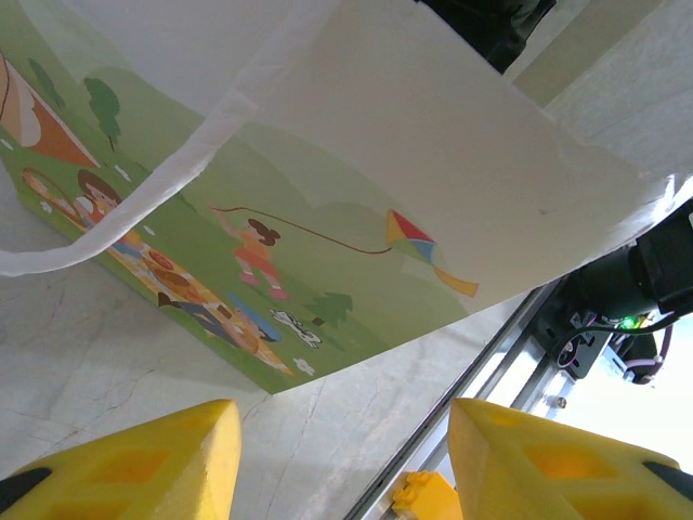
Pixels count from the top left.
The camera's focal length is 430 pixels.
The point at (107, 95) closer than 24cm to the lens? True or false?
True
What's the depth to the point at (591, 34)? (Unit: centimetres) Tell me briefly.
The point at (591, 34) sits about 12.2cm away.
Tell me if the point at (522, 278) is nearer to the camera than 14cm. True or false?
True
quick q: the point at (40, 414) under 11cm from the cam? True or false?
False
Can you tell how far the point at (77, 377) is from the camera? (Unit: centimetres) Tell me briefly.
25.1cm from the camera.
